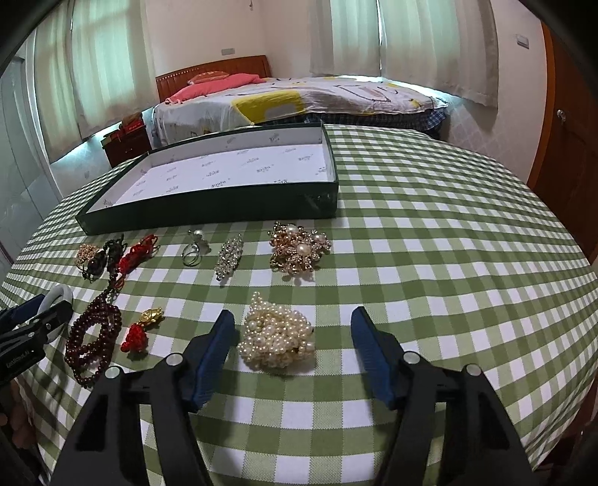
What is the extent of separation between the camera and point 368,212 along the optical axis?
197 millimetres

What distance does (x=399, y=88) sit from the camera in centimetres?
101.6

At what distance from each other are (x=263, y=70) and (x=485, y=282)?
311.5 cm

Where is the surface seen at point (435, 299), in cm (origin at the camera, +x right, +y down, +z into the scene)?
(9.4, 2.8, 12.7)

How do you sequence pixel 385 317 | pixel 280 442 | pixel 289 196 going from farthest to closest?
pixel 289 196
pixel 385 317
pixel 280 442

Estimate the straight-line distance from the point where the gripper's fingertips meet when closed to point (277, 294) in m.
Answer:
0.021

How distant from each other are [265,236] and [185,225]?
0.087m

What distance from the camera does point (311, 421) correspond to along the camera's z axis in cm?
8.7

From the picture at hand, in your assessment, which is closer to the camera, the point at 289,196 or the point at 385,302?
the point at 385,302

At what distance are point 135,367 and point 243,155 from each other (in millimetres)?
311

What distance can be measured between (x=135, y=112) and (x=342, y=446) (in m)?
2.670

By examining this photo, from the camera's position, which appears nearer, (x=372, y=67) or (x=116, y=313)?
(x=116, y=313)

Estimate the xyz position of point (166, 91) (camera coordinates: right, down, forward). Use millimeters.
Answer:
(-1306, -1732, 1649)

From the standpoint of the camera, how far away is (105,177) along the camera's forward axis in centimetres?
42.3

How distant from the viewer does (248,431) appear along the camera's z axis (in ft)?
0.278

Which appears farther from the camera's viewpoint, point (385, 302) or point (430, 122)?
point (430, 122)

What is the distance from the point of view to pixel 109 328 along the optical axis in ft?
0.394

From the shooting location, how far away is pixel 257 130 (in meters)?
0.324

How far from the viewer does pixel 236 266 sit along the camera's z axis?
164 millimetres

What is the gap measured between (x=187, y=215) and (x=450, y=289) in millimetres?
227

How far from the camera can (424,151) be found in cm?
31.8

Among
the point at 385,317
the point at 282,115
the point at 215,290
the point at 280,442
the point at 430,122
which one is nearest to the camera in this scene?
the point at 280,442

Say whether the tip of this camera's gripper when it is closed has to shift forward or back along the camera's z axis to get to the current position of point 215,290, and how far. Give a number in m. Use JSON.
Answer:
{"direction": "forward", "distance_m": 0.020}

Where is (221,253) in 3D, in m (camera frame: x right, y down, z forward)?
(-0.053, -0.003, 0.170)

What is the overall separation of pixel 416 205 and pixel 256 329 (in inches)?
7.48

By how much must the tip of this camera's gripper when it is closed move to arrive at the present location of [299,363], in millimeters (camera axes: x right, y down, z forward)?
(3, 19, -19)

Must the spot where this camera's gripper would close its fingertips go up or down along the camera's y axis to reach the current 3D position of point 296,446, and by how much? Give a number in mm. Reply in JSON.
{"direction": "down", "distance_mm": 50}
